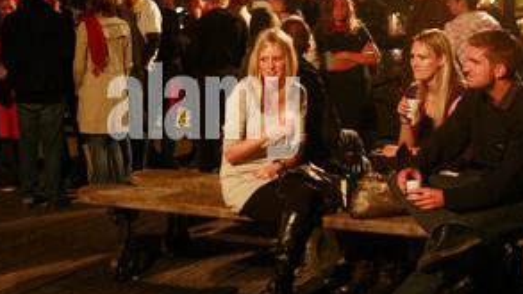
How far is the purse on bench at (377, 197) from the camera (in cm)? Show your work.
Edge pixels: (348, 207), (406, 207)
Actual span: about 31.0 cm
Span in pixels = 406 - 348 = 58 px
Focal length: about 1070 px
Depth = focal length * actual span / span in pixels = 1070 * 31.0 / 58 = 571.9 cm
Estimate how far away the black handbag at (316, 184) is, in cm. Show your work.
Edge pixels: (286, 171), (340, 208)
Actual span: about 36.1 cm
Span in pixels = sqrt((340 - 286)^2 + (208 - 171)^2) = 65 px
Depth = focal length * actual span / span in pixels = 1070 * 36.1 / 65 = 594.3 cm
